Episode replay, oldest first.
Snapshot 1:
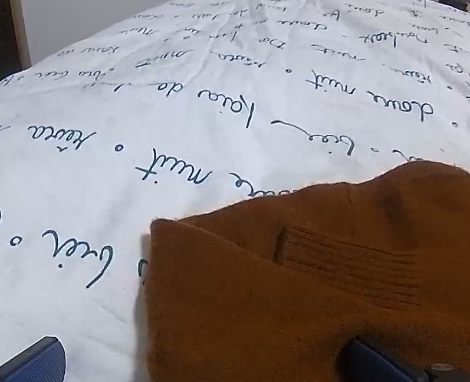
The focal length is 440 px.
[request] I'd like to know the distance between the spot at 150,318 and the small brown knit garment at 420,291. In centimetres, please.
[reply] 10.4 centimeters
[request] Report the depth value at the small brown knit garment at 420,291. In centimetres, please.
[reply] 16.0 centimeters
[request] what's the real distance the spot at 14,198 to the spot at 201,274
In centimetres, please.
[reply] 10.2 centimeters
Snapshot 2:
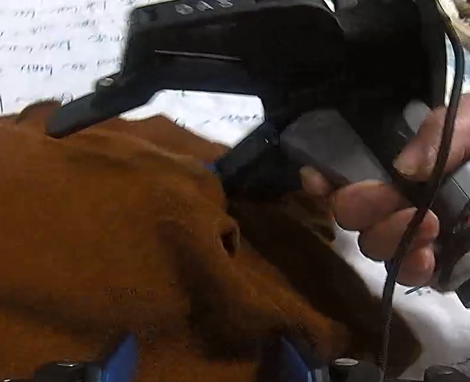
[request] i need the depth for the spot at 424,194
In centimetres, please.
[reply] 14.4 centimeters
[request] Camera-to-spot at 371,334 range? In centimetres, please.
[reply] 18.8 centimeters
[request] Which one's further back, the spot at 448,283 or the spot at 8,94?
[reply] The spot at 8,94
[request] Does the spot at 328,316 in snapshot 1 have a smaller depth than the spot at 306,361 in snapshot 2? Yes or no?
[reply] No
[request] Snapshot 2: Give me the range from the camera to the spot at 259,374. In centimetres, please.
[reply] 15.4 centimeters
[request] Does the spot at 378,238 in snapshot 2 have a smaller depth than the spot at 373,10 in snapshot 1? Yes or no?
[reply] Yes
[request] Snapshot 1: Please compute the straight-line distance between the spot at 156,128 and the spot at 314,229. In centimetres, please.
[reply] 10.5 centimeters
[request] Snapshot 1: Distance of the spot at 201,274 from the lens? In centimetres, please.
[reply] 14.9 centimeters
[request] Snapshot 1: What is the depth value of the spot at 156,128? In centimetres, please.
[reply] 23.5 centimeters
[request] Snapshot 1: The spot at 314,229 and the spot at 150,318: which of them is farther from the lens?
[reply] The spot at 314,229
